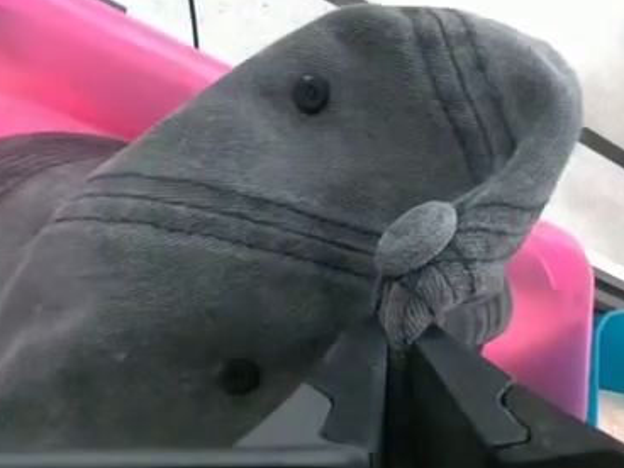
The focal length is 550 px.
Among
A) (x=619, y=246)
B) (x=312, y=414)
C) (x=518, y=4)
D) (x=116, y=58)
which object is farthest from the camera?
(x=518, y=4)

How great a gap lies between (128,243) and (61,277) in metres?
0.02

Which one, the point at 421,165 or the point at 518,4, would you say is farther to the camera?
the point at 518,4

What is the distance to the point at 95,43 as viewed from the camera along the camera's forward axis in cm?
19.0

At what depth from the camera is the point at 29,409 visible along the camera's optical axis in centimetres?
11.9

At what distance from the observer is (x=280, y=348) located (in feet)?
0.38

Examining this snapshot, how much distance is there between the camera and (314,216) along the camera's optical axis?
0.12 meters

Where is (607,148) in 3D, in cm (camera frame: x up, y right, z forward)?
(29.0, 100.2, 180.0)

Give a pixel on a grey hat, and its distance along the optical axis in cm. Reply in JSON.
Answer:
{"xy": [222, 260], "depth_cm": 11.7}

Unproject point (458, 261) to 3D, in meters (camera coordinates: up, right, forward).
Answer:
(-0.005, 0.027, 0.099)

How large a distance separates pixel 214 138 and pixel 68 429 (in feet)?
0.23

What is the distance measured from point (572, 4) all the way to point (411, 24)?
2250 mm

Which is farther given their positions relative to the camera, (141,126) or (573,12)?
(573,12)

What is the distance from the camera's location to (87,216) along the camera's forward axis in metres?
0.13

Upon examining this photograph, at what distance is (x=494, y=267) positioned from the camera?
102 millimetres

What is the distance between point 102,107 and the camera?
0.715 ft

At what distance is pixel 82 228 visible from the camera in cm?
12.5

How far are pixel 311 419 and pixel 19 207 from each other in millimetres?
140
